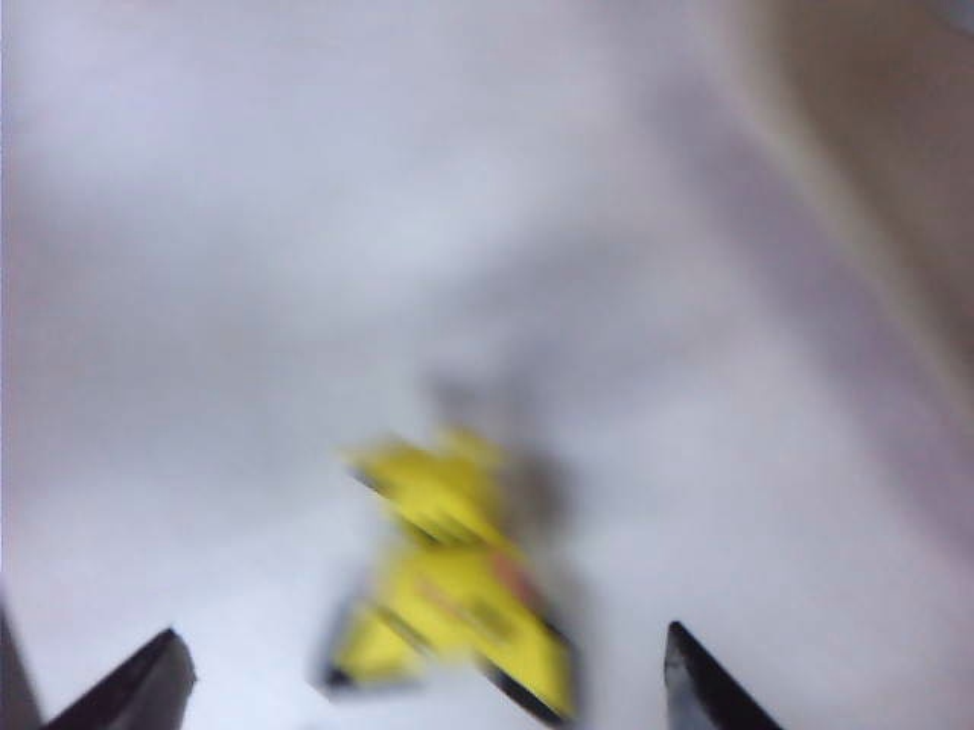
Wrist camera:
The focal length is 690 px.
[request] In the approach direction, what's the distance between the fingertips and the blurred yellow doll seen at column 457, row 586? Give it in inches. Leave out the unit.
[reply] 1.6
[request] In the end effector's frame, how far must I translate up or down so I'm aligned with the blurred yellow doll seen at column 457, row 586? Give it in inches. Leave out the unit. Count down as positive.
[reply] 1.5
